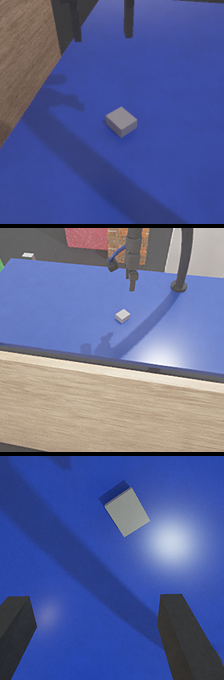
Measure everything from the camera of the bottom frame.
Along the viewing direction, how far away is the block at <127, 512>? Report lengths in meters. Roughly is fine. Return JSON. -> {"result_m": 0.28}
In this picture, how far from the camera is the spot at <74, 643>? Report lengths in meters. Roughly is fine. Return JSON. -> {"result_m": 0.42}
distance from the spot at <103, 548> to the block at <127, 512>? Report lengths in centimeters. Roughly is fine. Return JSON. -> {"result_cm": 8}
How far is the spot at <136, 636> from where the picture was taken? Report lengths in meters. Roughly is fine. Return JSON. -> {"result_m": 0.42}
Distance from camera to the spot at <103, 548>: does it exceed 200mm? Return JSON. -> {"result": true}
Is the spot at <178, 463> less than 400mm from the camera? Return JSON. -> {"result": true}
